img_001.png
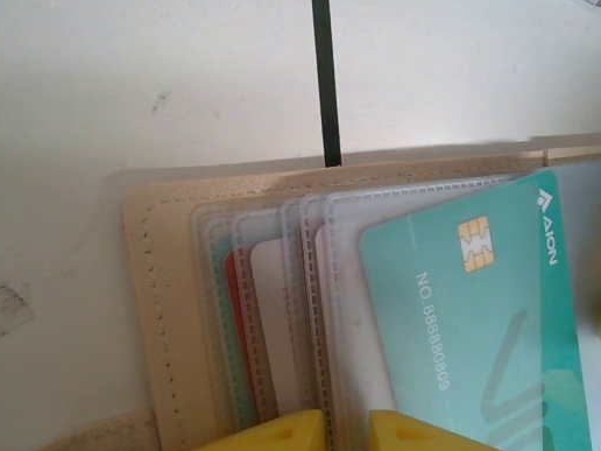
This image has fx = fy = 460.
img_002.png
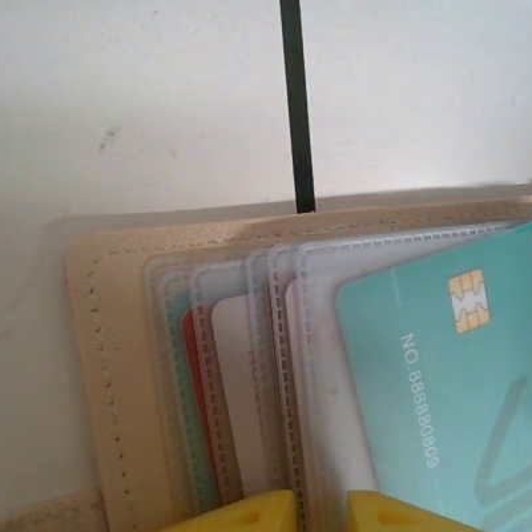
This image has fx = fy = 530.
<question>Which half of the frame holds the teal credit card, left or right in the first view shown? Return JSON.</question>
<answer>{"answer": "right"}</answer>
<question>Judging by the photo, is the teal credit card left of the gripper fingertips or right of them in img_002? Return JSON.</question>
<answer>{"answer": "right"}</answer>
